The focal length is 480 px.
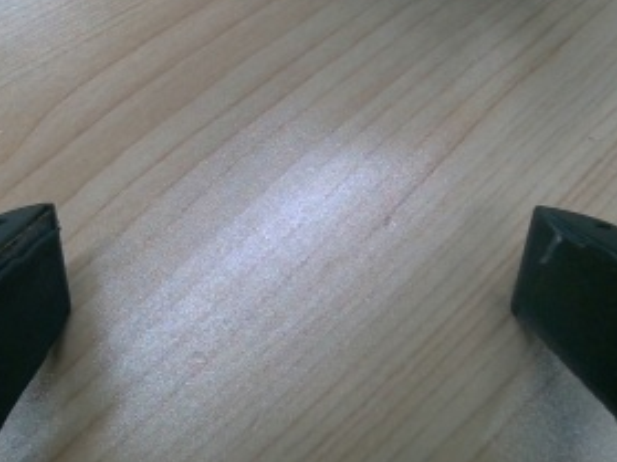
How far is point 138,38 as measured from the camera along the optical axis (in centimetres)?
12.3

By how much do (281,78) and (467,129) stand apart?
4.8cm

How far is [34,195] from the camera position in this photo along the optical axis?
0.102m

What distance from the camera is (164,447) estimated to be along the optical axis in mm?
86

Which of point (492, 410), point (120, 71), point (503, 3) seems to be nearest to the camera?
point (492, 410)

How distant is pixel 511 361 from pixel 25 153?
116 mm

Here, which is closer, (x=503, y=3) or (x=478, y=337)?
(x=478, y=337)

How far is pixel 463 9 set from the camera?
0.455 ft

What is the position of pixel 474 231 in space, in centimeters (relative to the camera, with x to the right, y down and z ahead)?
(3.7, 0.0, 11.1)

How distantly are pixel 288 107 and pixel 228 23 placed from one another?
3.2 centimetres

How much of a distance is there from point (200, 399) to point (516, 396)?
6.2 centimetres

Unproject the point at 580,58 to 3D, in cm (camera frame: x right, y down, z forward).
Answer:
(7.2, -4.6, 13.6)

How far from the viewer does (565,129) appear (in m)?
0.125

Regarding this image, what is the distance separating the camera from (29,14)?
0.122 m

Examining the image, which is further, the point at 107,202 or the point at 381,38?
the point at 381,38

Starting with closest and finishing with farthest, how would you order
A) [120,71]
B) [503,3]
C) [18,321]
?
[18,321] < [120,71] < [503,3]

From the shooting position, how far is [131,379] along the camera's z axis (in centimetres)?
9.0

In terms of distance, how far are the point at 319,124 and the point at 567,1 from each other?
0.085m

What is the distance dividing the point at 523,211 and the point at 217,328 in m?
0.074

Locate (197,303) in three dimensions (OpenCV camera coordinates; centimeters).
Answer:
(-2.3, 1.5, 9.7)

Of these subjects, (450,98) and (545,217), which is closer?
(545,217)

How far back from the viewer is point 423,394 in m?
0.096

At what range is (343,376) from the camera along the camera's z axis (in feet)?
0.312
